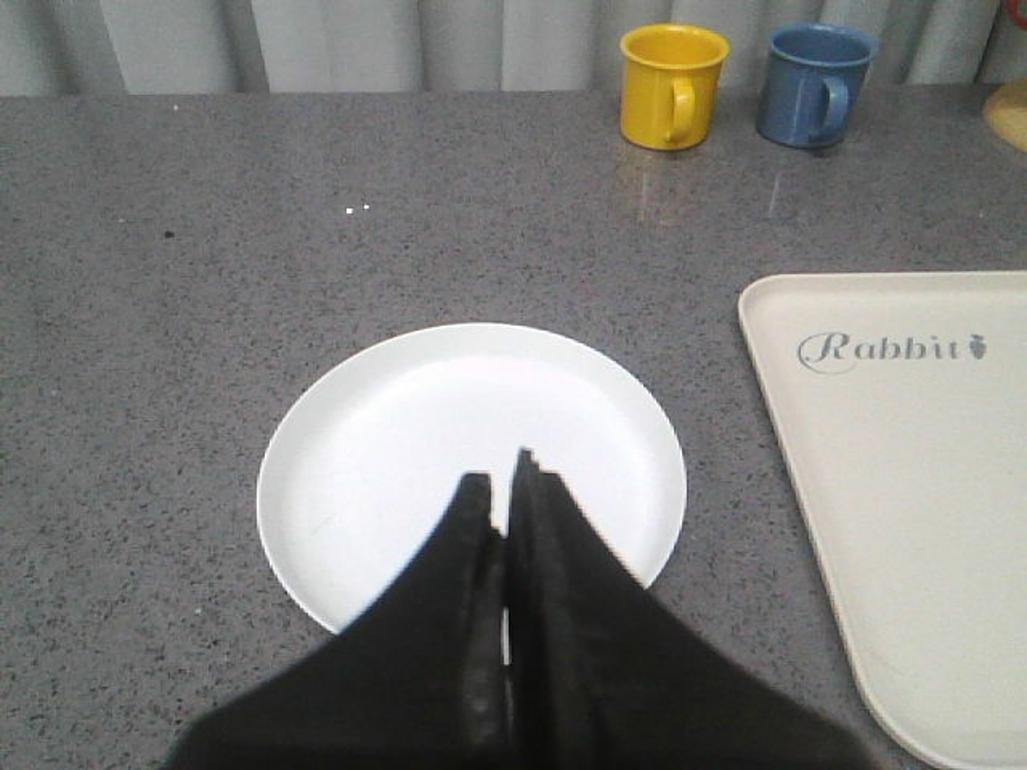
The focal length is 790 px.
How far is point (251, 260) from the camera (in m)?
0.50
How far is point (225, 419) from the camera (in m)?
0.40
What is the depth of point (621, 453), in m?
0.37
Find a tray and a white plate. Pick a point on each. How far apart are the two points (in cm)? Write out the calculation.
Tray: at (893, 376), depth ≈ 40.5 cm
White plate: at (369, 456), depth ≈ 37.7 cm
Offset across the image ≈ 26.5 cm
Depth offset = 40.5 - 37.7 = 2.8 cm
Straight-line distance = √(offset across the image² + depth offset²) = √(26.5² + 2.8²) = 26.6 cm
